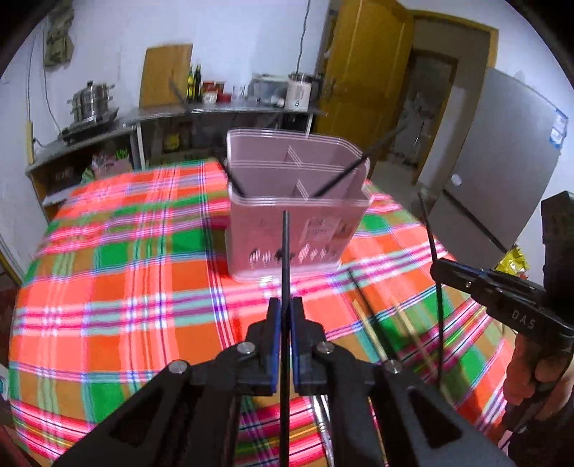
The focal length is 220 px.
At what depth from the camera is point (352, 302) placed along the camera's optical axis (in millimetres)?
248

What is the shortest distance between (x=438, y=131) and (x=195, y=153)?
2776 mm

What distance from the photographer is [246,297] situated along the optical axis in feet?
0.76

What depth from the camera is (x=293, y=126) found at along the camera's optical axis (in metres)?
1.47

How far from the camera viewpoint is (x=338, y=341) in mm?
209

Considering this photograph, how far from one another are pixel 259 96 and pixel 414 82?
2.90 m

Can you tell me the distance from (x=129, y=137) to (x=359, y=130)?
1.62 meters

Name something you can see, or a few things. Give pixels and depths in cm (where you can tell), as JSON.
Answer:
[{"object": "yellow door", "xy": [362, 72], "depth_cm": 115.0}, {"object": "pink plastic utensil holder", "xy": [294, 219]}, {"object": "black chopstick", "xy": [286, 252]}, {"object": "plaid tablecloth", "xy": [126, 305], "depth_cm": 18.9}, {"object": "fridge", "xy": [502, 162]}]

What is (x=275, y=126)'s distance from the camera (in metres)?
1.46

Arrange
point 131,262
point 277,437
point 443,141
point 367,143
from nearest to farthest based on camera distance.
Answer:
point 277,437
point 131,262
point 367,143
point 443,141

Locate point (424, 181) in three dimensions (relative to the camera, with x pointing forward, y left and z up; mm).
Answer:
(2485, -1924, 891)

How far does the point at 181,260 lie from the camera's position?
24.7cm

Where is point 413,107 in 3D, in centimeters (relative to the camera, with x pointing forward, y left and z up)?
(265.1, -215.0, 231.5)

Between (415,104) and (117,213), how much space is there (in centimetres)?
410.7

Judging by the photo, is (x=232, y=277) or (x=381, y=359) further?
(x=232, y=277)

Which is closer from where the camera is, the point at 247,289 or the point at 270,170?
the point at 270,170

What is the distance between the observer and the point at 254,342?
83 millimetres

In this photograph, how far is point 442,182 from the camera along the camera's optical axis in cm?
222.6
